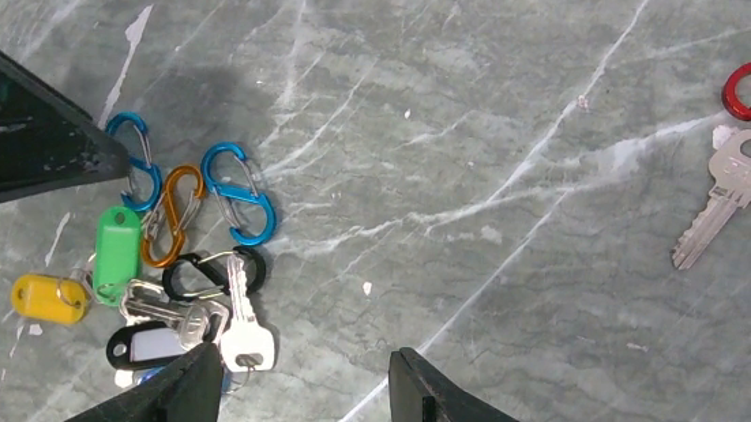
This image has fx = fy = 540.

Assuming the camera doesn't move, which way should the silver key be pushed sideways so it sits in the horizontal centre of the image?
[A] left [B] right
[A]
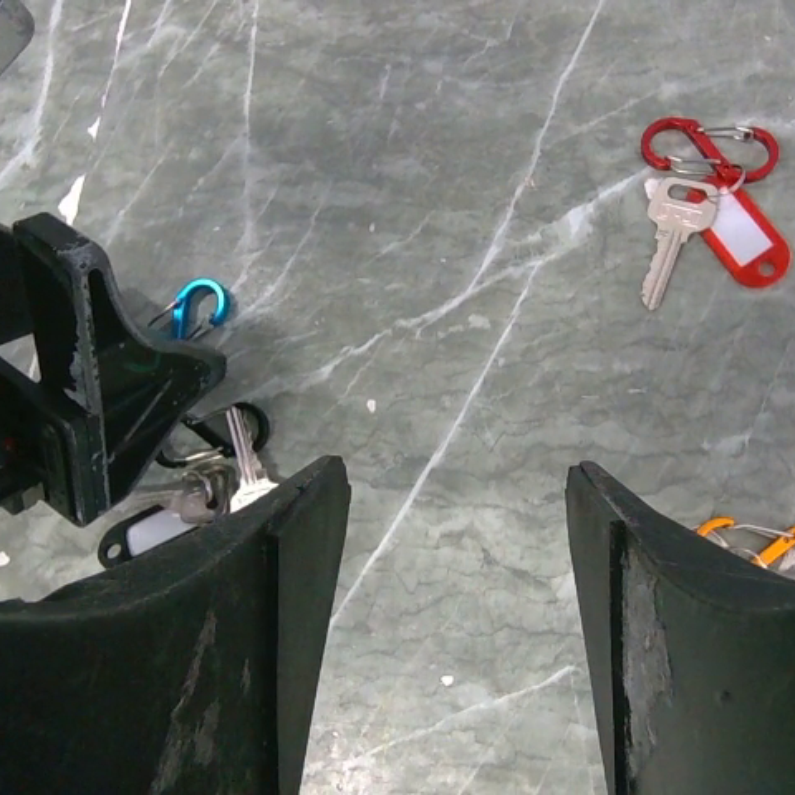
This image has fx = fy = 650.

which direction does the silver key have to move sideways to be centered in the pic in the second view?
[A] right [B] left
[B]
